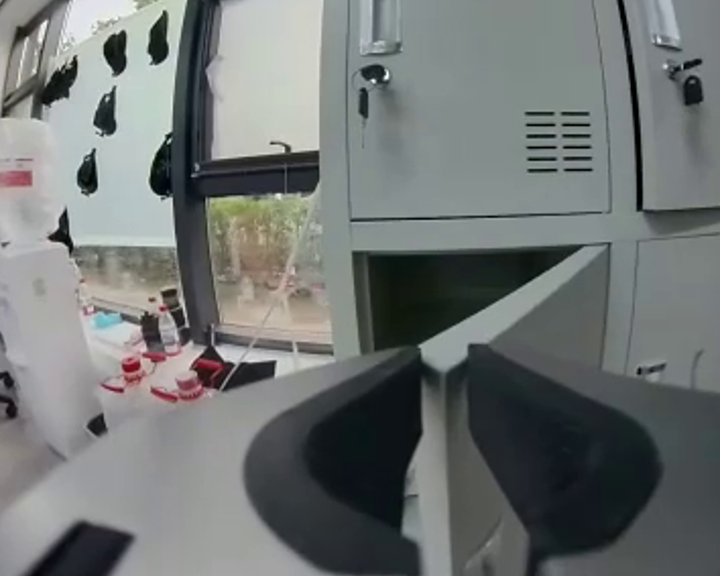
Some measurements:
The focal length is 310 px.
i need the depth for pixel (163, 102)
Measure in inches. Roughly 45.3 inches
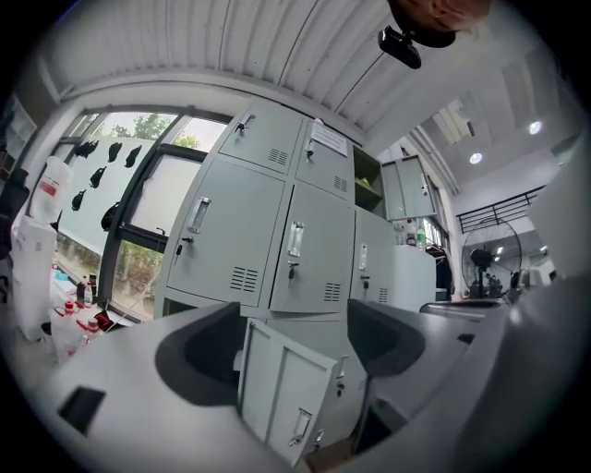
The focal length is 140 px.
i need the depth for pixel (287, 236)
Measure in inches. Roughly 16.3 inches
